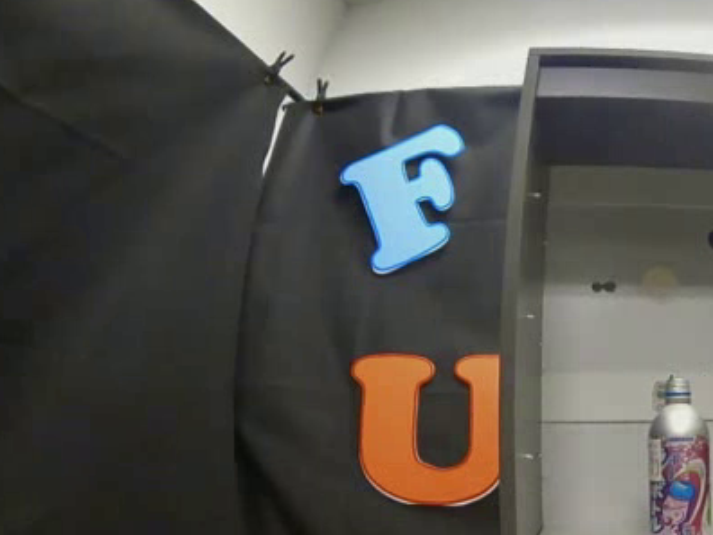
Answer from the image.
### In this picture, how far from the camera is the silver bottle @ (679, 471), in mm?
423

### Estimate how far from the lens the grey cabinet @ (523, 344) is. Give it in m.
0.529

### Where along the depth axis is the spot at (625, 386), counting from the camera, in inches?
26.4

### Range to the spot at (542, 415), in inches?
27.3

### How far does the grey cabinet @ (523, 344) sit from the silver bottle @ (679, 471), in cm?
20.3

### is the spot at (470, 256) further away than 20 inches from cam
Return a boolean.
true

